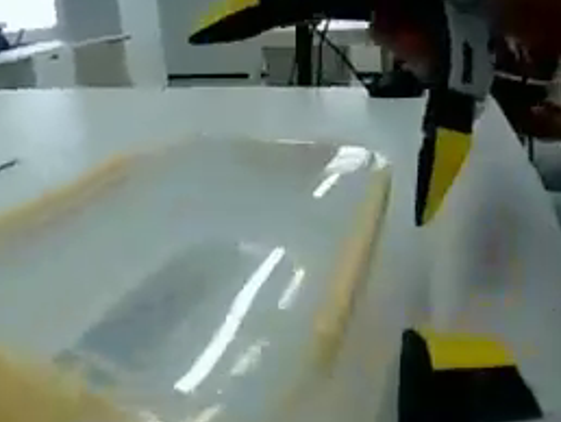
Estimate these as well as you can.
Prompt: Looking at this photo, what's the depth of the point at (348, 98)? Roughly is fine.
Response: Around 0.70 metres

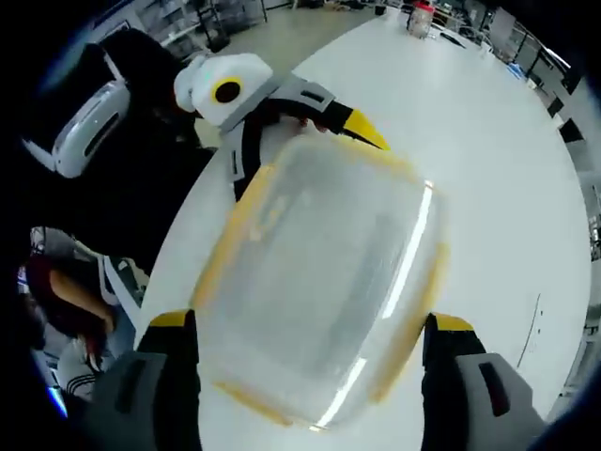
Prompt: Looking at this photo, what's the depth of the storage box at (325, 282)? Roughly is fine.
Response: Around 0.19 metres

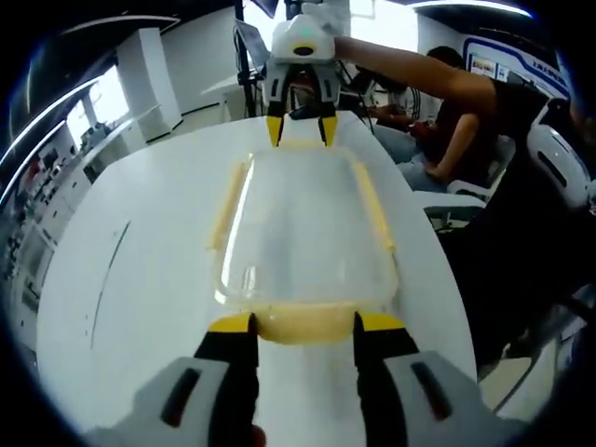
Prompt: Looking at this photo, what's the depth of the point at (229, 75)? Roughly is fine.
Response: Around 3.32 metres

